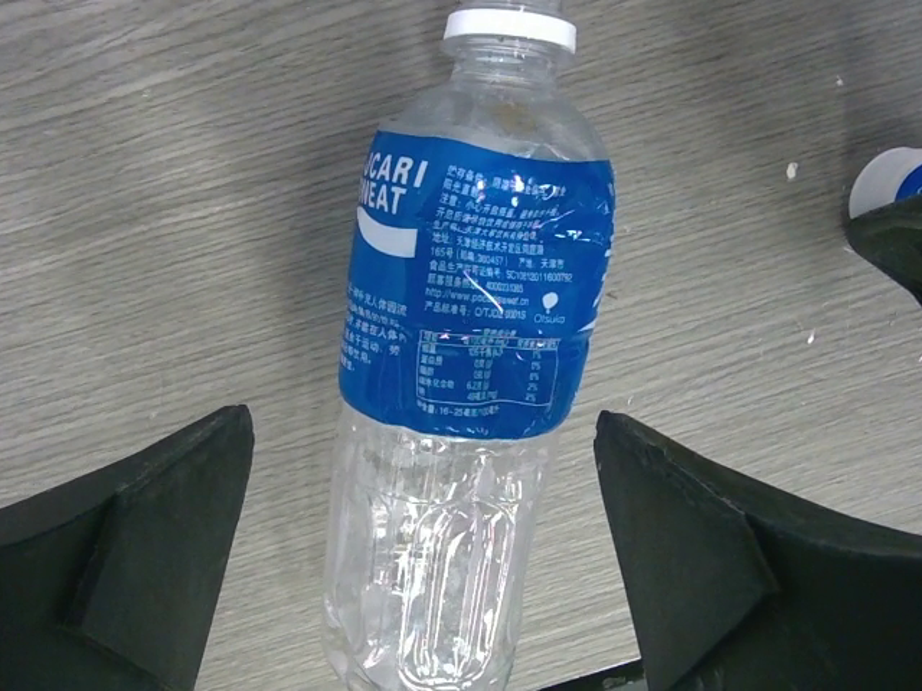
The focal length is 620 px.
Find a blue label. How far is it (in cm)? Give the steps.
Pixel: (484, 223)
Edges: (455, 436), (495, 152)
Size in pixels = √((495 - 455)² + (436 - 152)²) = 287 px
Physical size ≈ 6.4 cm
Depth = focal length × physical size / size in pixels = 620 × 6.4 / 287 = 13.8 cm
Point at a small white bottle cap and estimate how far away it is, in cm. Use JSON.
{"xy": [905, 173], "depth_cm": 19.4}
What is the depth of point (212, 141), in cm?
17.7
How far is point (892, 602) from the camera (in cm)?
5.4
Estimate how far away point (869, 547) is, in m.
0.062
